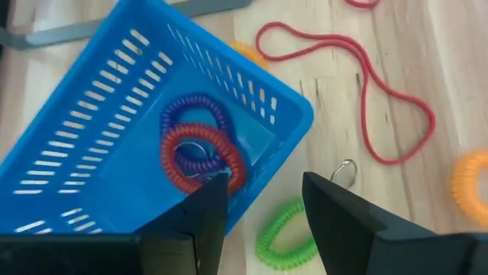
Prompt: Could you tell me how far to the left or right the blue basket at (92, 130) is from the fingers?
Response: Left 0.109 m

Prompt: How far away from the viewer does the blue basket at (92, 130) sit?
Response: 0.158 m

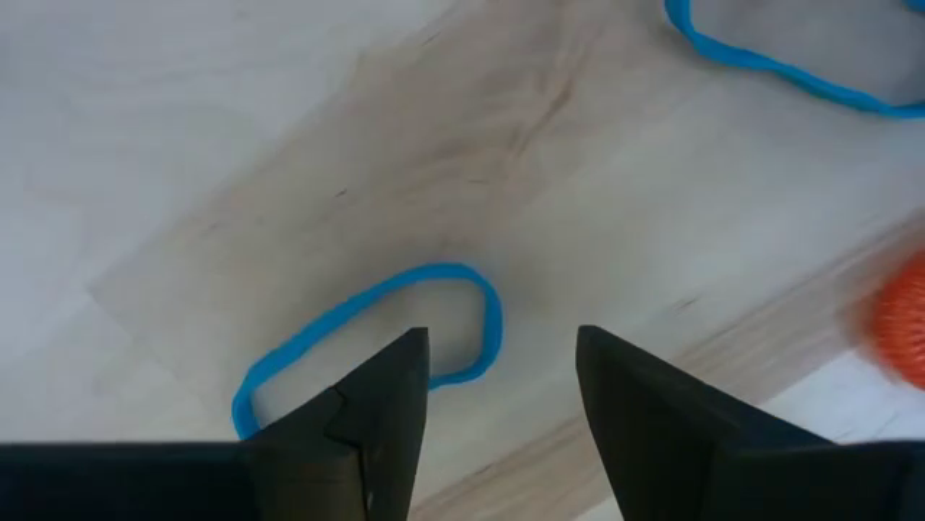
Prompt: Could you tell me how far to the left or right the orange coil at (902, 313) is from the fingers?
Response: Right 0.106 m

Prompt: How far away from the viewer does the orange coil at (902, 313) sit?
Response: 0.124 m

